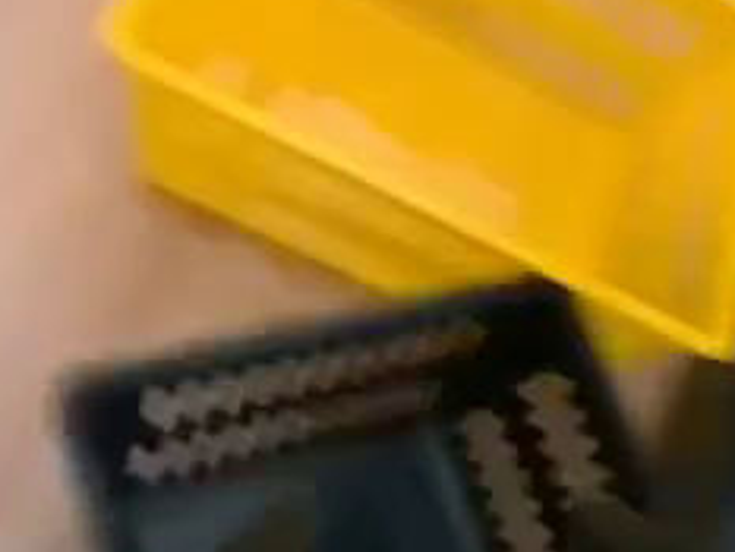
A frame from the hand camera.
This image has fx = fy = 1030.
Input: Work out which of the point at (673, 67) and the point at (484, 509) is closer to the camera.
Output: point at (484, 509)
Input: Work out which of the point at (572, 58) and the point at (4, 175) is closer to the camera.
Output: point at (4, 175)
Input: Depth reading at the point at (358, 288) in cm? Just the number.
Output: 27.1
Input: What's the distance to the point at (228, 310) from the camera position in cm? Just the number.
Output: 25.4
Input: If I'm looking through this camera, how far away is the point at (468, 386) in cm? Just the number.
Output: 24.4
